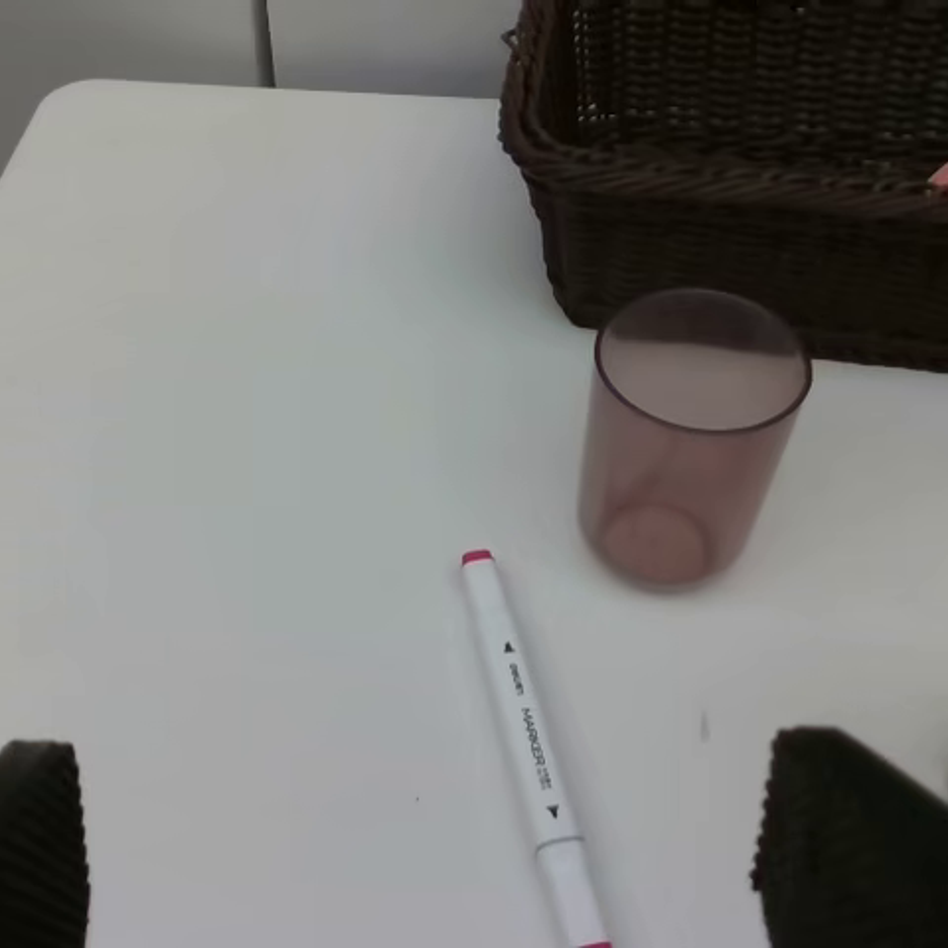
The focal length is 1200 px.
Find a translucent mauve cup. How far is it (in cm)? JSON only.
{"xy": [694, 437], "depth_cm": 34.1}
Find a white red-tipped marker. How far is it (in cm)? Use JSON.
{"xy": [536, 741], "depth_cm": 35.9}
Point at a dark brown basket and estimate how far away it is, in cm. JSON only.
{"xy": [735, 237], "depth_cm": 43.1}
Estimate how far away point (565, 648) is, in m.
0.393
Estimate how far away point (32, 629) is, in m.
0.403
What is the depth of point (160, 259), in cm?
52.6
